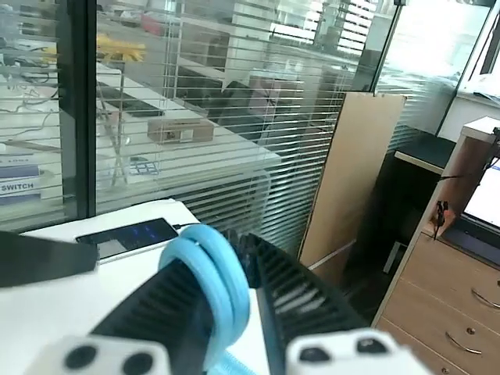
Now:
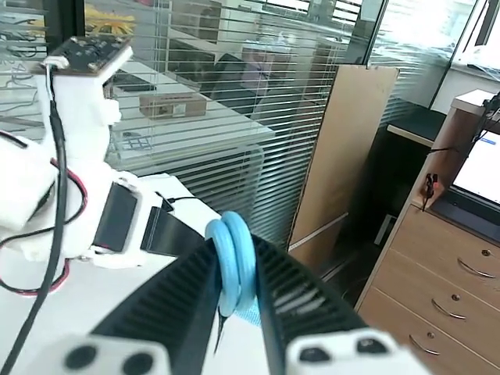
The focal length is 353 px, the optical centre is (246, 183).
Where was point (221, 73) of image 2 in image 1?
[228, 100]
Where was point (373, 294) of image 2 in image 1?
[384, 326]
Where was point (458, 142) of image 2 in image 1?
[469, 170]
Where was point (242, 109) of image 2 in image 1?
[249, 135]
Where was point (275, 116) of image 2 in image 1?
[282, 142]
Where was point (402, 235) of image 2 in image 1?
[413, 264]
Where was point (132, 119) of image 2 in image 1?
[140, 144]
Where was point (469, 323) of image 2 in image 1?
[485, 358]
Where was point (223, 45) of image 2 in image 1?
[231, 73]
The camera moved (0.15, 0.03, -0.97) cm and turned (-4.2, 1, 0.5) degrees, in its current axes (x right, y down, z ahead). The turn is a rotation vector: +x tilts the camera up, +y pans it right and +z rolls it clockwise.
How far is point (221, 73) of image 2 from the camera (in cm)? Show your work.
In image 1: (228, 100)
Lens distortion: small
Corrected for the turn = (228, 100) rotated by (4.2, -1, -0.5) degrees = (221, 72)
Disparity in y = 72 - 73 = -1 px, too small to triangulate
Depth ≈ 85.4 cm
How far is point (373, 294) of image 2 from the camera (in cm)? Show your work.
In image 1: (384, 326)
Lens distortion: small
Corrected for the turn = (384, 326) rotated by (4.2, -1, -0.5) degrees = (375, 295)
Disparity in x = 375 - 373 = 2 px, too small to triangulate
Depth ≈ 126.8 cm
